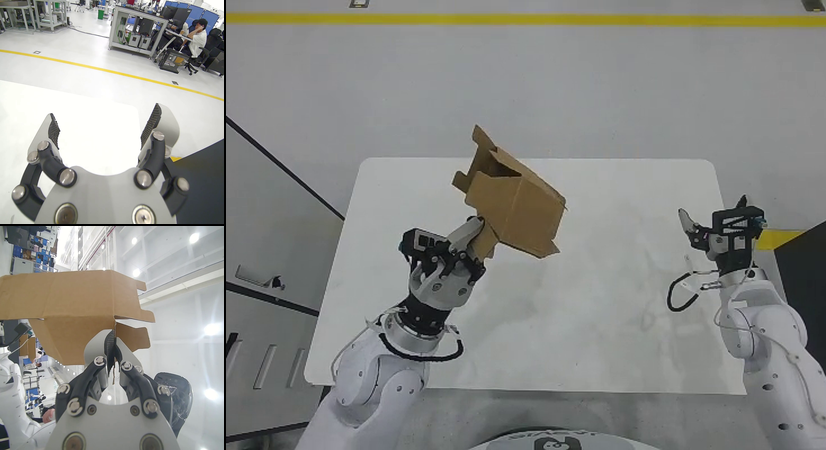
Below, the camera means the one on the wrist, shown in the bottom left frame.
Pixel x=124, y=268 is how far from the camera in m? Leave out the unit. 7.99
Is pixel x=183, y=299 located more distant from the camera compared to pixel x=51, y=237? yes
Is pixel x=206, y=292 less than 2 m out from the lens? no
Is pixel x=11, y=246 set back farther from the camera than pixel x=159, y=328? no
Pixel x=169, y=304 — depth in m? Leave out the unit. 6.03
